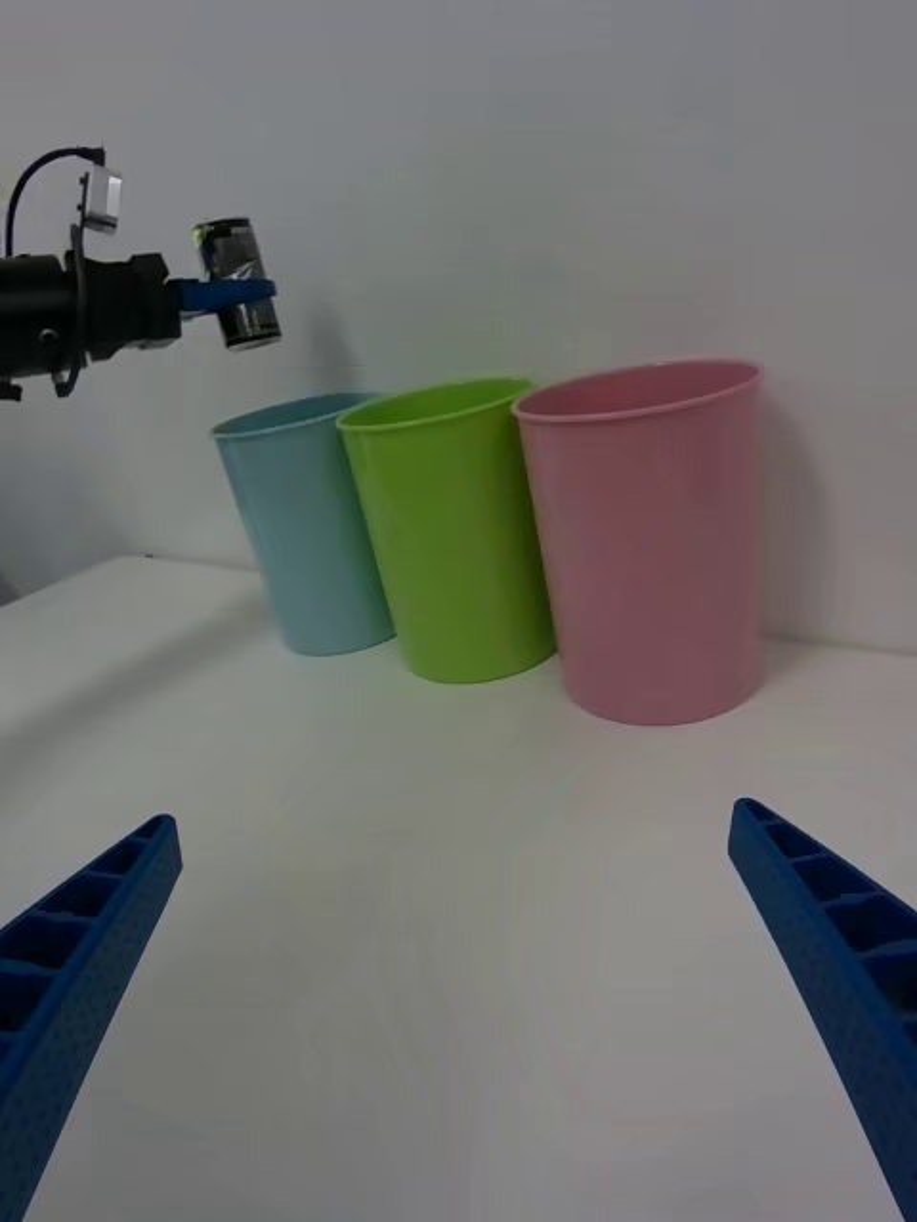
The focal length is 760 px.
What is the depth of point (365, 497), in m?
0.554
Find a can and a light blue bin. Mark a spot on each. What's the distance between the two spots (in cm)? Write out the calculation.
Can: pixel (232, 251), depth ≈ 56.1 cm
Light blue bin: pixel (310, 518), depth ≈ 62.0 cm
Difference across the image ≈ 20.0 cm
Depth difference = 62.0 − 56.1 = 5.9 cm
Distance = √(difference across the image² + depth difference²) = √(20.0² + 5.9²) = 20.9 cm
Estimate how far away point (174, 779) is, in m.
0.552
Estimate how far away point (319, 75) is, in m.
0.573
